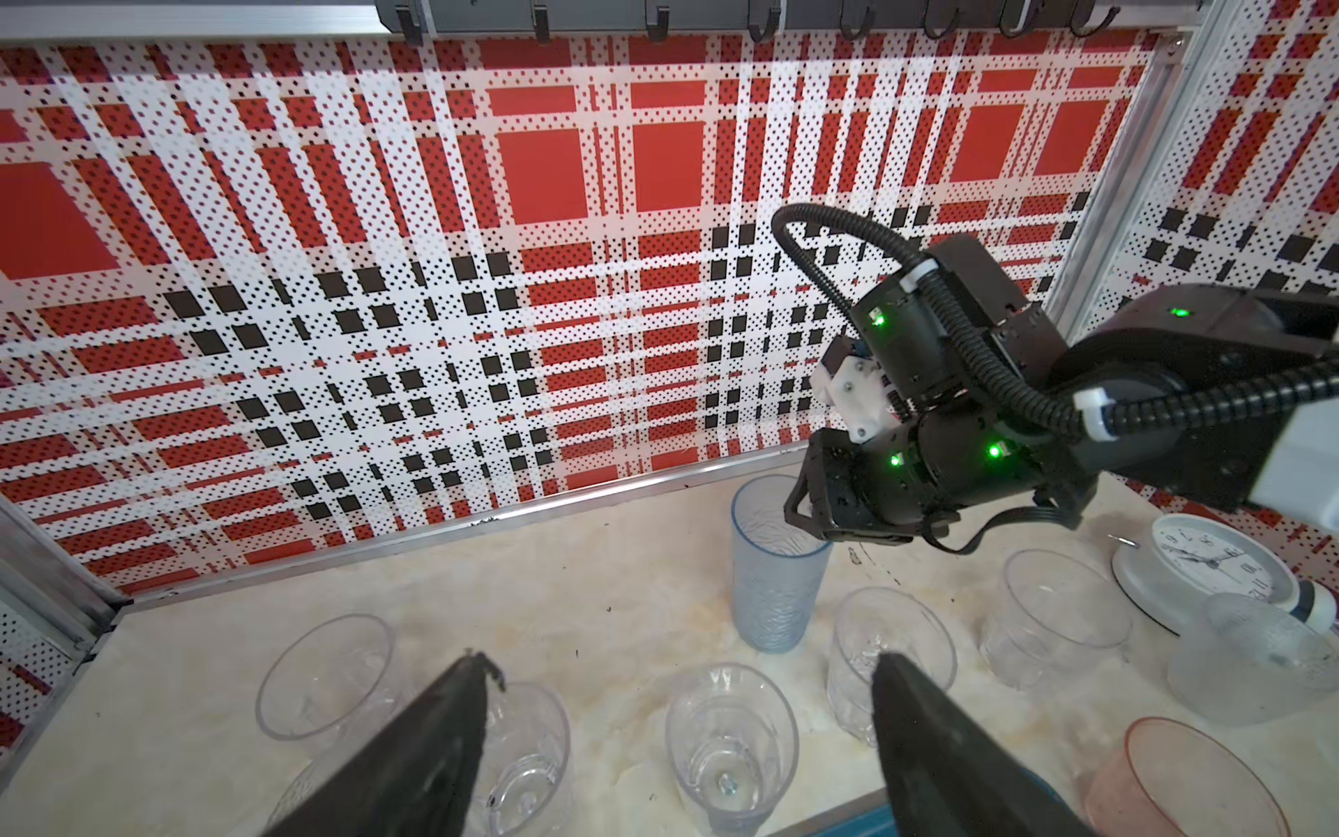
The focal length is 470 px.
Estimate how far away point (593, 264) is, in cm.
48.0
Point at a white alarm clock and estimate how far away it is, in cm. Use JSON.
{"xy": [1197, 559], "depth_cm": 44.6}
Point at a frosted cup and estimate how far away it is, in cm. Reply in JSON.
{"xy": [774, 605], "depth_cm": 38.2}
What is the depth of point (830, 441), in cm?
31.3
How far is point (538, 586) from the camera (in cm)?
48.7
